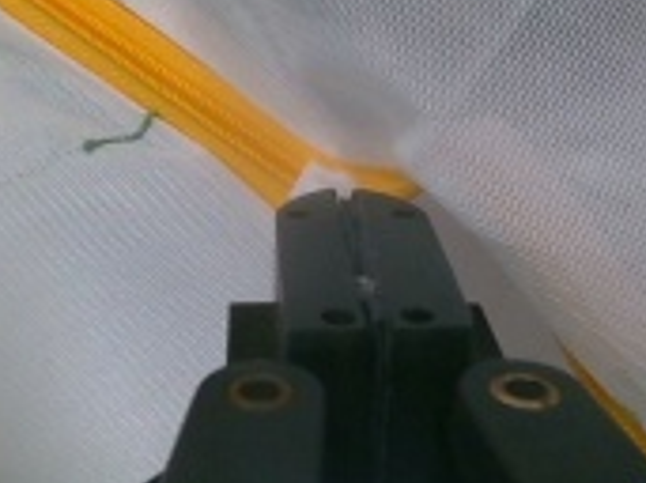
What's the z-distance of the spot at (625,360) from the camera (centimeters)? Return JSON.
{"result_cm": 11.5}
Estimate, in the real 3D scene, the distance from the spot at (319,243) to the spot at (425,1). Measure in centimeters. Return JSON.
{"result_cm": 5.1}
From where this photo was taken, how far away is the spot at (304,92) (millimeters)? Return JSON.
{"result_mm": 141}
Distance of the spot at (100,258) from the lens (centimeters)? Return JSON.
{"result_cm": 15.2}
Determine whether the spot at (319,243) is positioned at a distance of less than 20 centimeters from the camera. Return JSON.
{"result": true}
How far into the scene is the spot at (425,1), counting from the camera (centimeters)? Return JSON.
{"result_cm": 12.7}
